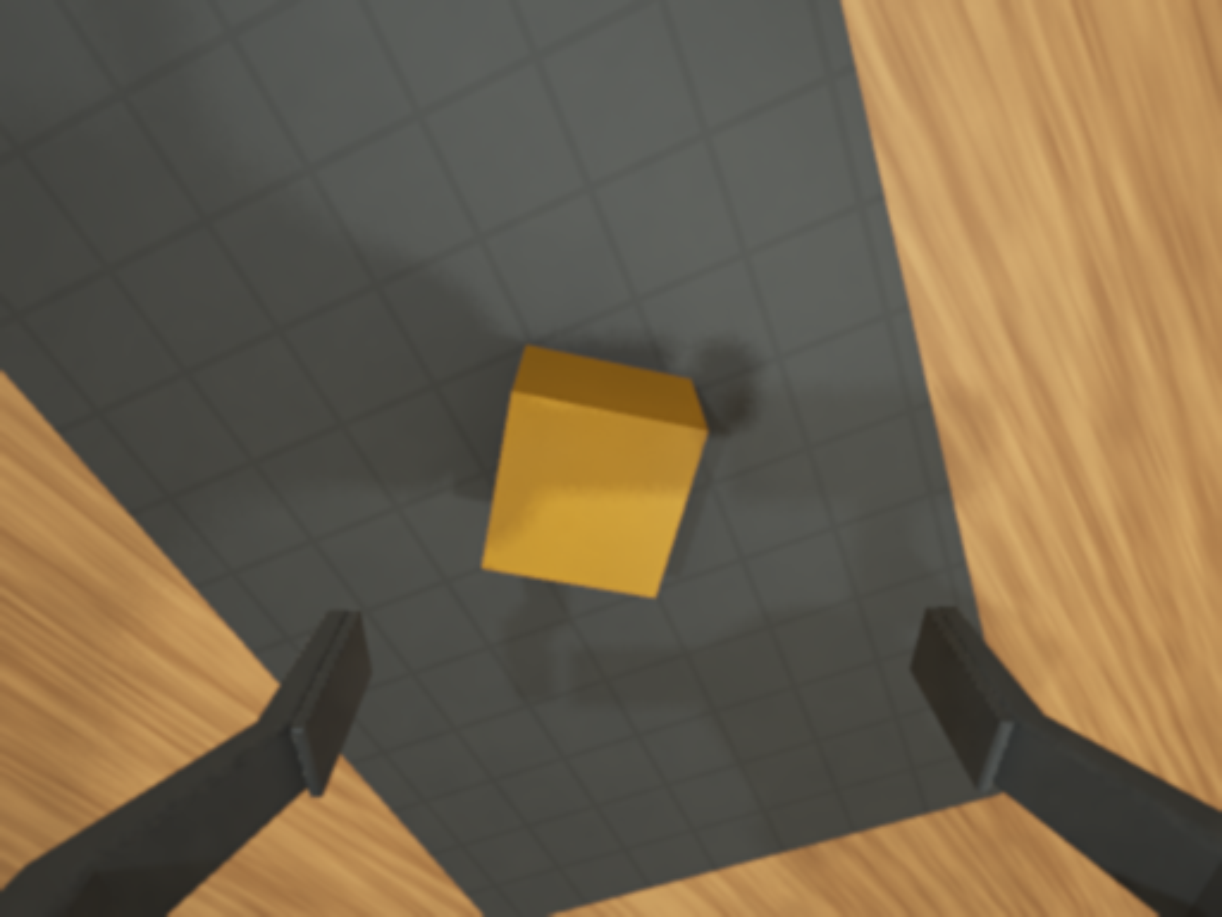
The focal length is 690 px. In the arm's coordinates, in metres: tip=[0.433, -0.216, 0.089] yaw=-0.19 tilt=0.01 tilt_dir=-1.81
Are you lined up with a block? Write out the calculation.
Block: pixel (593, 471)
Spot straight below the gripper: (631, 495)
Error right in the image ≈ -0.011 m
Error up in the image ≈ 0.007 m
Image right, in the arm's axes = (cos(yaw), sin(yaw)) = (cos(-0.19), sin(-0.19)) = (0.982, -0.189)
Image up, in the arm's axes = (-sin(yaw), cos(yaw)) = (0.189, 0.982)
Move = error right × image right + error up × image up = -0.011 × (0.982, -0.189) + 0.007 × (0.189, 0.982) = (-0.009, 0.009) m
Target = tip + move = (0.433, -0.216) + (-0.009, 0.009) = (0.424, -0.207) m
Distance to move = √((-0.009)² + 0.009²) = 0.013 m
Lined up (within 0.02 m)? 0.013 < 0.02, so yes
